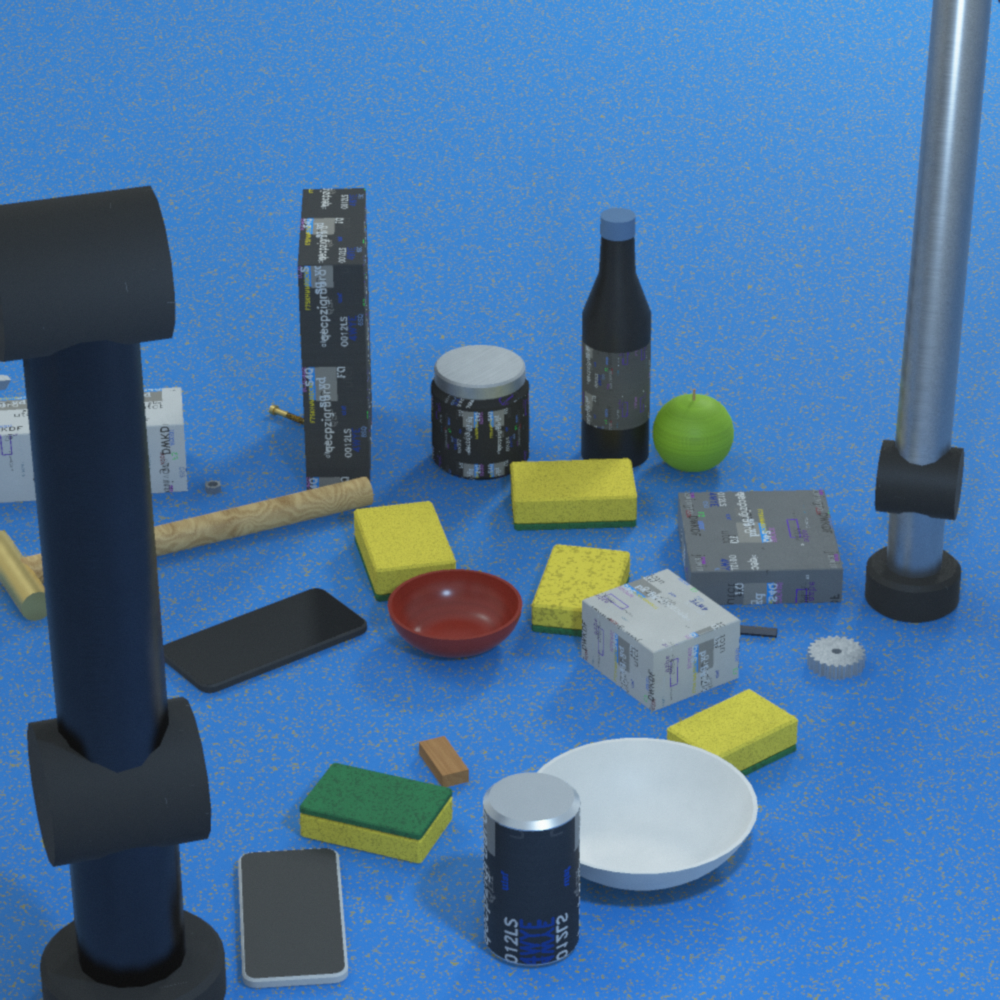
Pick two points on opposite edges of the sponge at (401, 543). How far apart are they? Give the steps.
Real size ~ 7.3 cm
Endpoints: (361, 558), (442, 528)
Size in pixels = sqrt((442 - 361)**2 + (558 - 528)**2) = 86 px
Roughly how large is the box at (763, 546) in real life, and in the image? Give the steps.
Real size ~ 12.9 cm
Endpoints: (681, 549), (837, 545)
Size in pixels = sqrt((837 - 681)**2 + (549 - 545)**2) = 156 px
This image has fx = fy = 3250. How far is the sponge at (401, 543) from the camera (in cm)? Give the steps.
Distance from the camera = focal length * real size / size in pixels = 3250 * 7.3 / 86 = 275.9 cm
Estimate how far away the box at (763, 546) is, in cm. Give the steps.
Distance from the camera = focal length * real size / size in pixels = 3250 * 12.9 / 156 = 268.8 cm
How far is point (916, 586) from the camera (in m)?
2.603
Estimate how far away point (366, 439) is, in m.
2.786
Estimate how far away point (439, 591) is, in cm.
263.1
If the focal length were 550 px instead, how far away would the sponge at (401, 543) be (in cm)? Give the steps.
Distance from the camera = focal length * real size / size in pixels = 550 * 7.3 / 86 = 46.7 cm
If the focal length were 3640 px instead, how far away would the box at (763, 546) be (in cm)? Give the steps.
Distance from the camera = focal length * real size / size in pixels = 3640 * 12.9 / 156 = 301.0 cm
